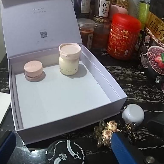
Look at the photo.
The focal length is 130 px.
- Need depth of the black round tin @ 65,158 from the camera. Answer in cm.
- 18.4 centimeters
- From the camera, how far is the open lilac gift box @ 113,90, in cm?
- 30.2 centimeters
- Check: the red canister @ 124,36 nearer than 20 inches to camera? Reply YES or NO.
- YES
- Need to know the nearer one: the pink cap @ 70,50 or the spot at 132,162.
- the spot at 132,162
